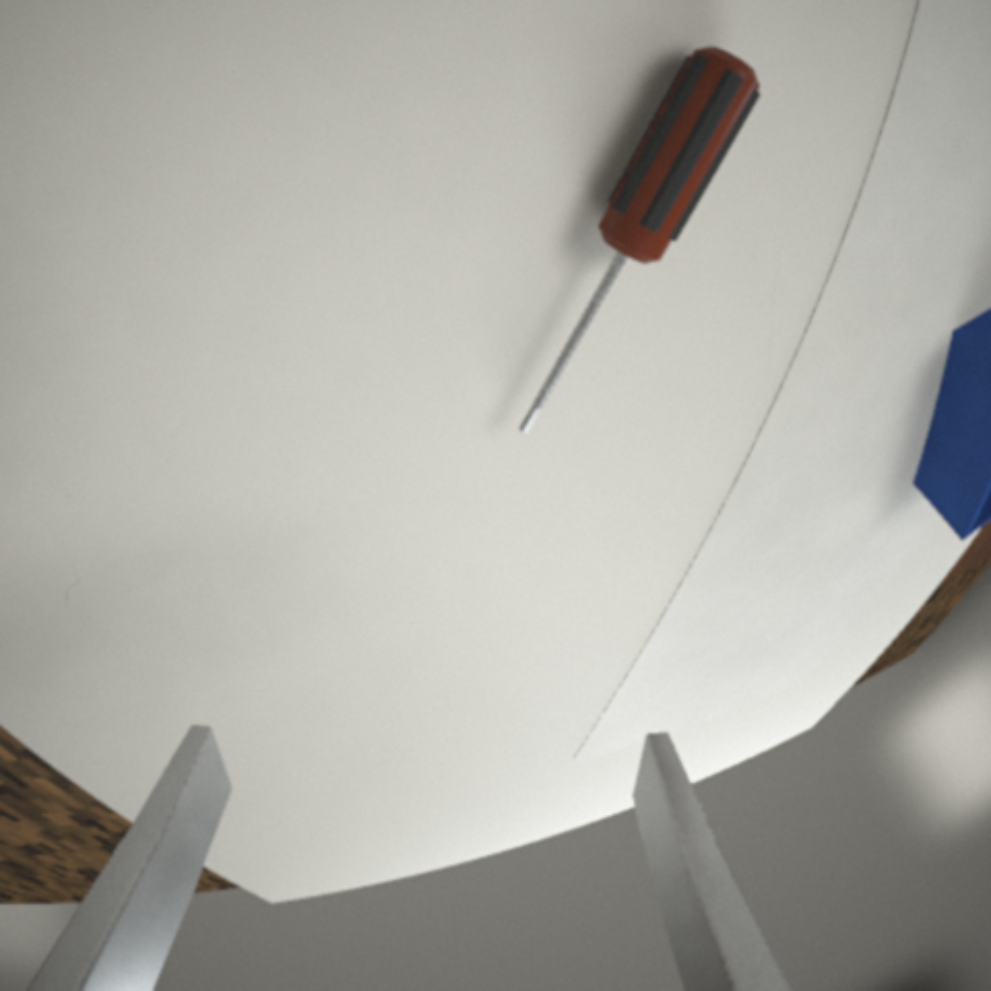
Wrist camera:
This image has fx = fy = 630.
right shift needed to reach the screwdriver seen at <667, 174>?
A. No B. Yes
B
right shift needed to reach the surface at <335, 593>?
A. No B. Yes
A
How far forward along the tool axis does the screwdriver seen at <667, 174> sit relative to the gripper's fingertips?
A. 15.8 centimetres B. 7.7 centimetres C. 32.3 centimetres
B
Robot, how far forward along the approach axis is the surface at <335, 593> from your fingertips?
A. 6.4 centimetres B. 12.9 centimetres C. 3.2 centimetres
B
